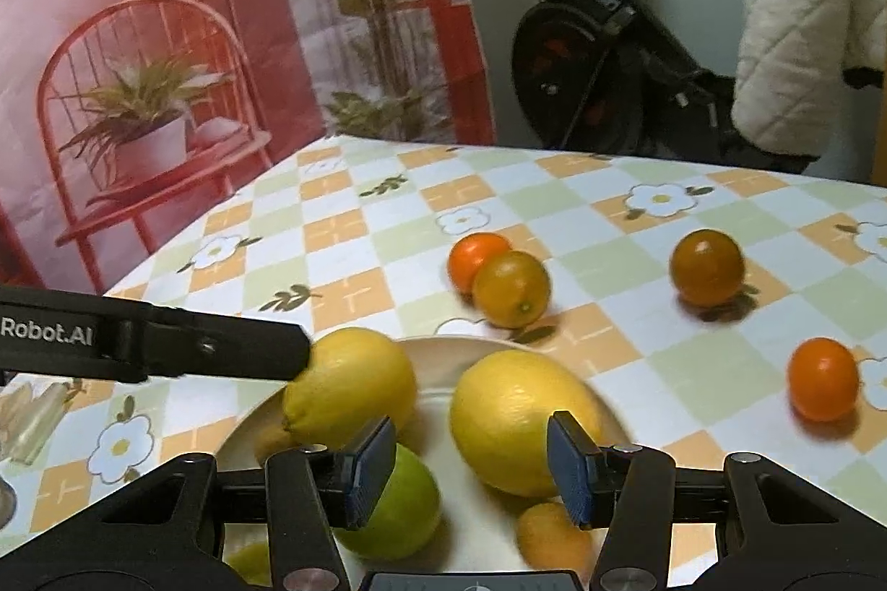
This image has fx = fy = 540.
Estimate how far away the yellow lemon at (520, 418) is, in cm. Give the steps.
Actual span ≈ 5.3 cm
Endpoints: (476, 474), (563, 367)
Apparent span = √((563 − 476)² + (474 − 367)²) = 138 px
Depth = focal length × actual span / apparent span = 540 × 5.3 / 138 = 20.7 cm
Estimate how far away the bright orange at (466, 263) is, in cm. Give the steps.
Actual span ≈ 3.9 cm
Endpoints: (451, 280), (494, 233)
Apparent span = √((494 − 451)² + (280 − 233)²) = 64 px
Depth = focal length × actual span / apparent span = 540 × 3.9 / 64 = 32.9 cm
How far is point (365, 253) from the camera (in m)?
0.41
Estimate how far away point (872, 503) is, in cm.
17.1
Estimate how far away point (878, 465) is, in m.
0.18
